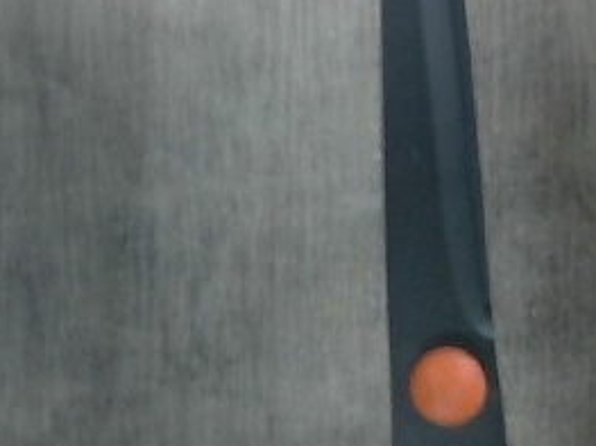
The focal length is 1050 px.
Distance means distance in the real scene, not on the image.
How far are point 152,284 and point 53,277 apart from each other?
1.8 centimetres

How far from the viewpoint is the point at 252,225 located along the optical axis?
200mm

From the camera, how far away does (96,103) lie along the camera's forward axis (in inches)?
7.67

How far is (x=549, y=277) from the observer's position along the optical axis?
205 mm

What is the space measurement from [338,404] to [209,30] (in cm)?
7.5

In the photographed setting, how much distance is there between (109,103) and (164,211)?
22 mm

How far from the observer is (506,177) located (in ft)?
0.661

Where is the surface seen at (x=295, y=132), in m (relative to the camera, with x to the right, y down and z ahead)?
(0.000, -0.017, 0.198)

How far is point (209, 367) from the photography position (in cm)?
20.4

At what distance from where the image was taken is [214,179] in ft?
0.650

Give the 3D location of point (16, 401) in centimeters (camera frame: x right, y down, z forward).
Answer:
(-5.2, 3.3, 20.3)

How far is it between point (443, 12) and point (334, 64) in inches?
2.62

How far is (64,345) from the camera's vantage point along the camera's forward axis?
20.1cm

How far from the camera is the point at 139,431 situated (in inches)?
8.06

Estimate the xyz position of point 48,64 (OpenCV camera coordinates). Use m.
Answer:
(-0.045, -0.029, 0.193)

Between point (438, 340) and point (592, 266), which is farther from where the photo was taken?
point (592, 266)

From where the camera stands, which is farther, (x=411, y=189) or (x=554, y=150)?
(x=554, y=150)

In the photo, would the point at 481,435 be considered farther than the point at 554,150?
No

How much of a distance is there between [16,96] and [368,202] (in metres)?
0.068

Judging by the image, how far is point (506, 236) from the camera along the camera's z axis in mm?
203

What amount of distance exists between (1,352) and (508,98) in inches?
4.19
